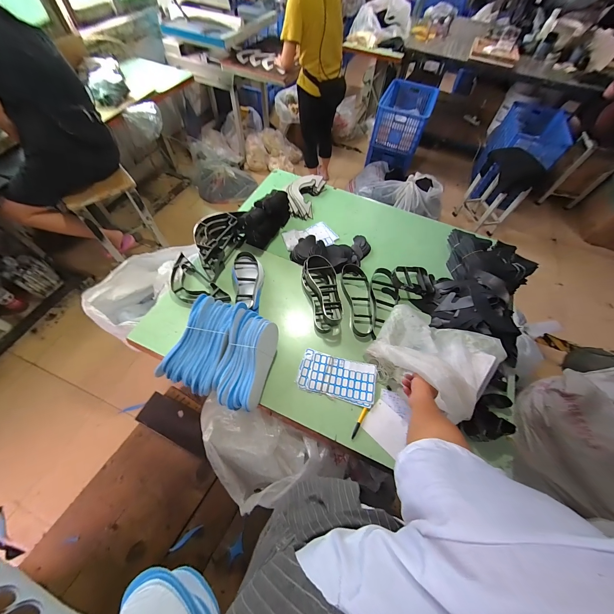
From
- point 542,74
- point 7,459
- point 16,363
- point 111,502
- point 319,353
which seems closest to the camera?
point 319,353

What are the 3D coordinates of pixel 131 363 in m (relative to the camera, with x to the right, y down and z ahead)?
(-0.977, 0.312, 1.439)

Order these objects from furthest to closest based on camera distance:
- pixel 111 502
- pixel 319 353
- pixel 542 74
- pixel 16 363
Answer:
pixel 542 74, pixel 16 363, pixel 111 502, pixel 319 353

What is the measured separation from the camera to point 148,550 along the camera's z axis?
98.4 cm

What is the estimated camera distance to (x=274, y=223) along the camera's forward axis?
1.015 metres

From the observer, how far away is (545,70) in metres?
1.589

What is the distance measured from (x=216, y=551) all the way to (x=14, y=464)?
108.9 centimetres

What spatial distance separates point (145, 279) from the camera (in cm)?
115.8

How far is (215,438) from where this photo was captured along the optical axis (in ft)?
2.518

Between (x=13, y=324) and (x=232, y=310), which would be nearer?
(x=232, y=310)

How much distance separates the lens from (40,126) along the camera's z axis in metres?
1.116

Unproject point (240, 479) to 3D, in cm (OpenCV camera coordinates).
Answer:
(-21.4, 55.4, 83.0)

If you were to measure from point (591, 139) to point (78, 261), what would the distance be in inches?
120.50

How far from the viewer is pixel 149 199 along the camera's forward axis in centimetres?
221.8

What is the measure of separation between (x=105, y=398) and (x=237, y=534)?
0.959 metres

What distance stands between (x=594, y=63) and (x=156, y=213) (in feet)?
9.397

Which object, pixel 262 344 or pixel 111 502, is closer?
pixel 262 344

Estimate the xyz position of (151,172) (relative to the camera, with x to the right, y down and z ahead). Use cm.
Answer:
(-127.9, -111.1, 213.1)

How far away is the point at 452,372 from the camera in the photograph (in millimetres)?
624

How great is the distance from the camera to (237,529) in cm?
108.4

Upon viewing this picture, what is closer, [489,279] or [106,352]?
[489,279]

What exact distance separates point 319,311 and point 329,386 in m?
0.254

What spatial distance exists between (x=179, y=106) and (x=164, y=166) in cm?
51.8
